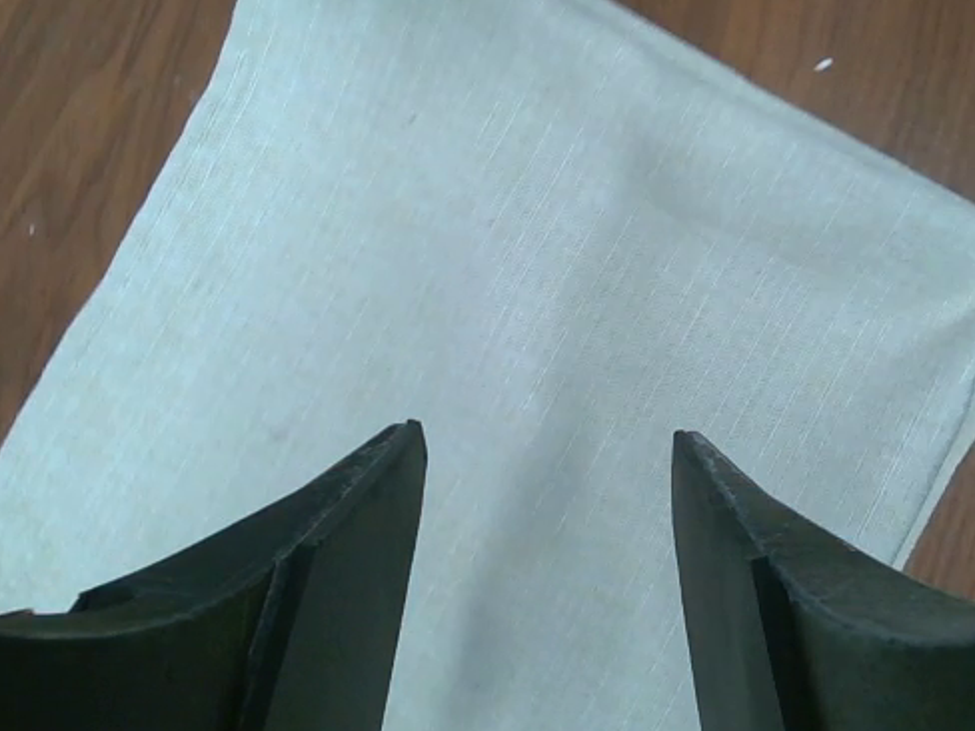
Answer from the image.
The approach depth from the fingertips to the cloth @ x=458, y=200 is about 4.2 in.
Centering the tool tip on the cloth @ x=458, y=200 calls for a sideways translation of 1.2 in left.
